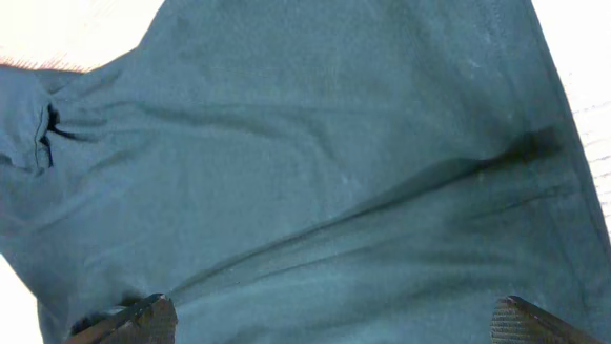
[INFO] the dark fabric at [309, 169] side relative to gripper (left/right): left
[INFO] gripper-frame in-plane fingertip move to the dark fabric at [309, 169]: left 0.02 meters / down 0.02 meters
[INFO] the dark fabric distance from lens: 0.25 meters
